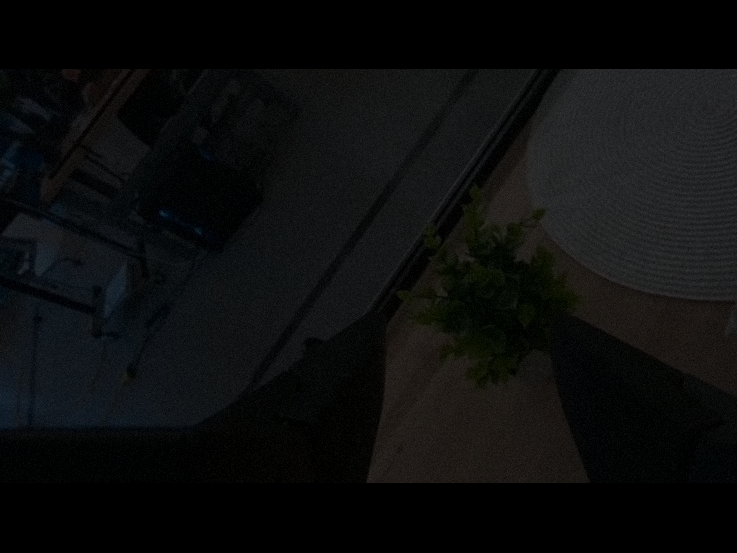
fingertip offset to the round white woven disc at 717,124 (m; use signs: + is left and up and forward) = (-0.238, +0.026, +0.324)
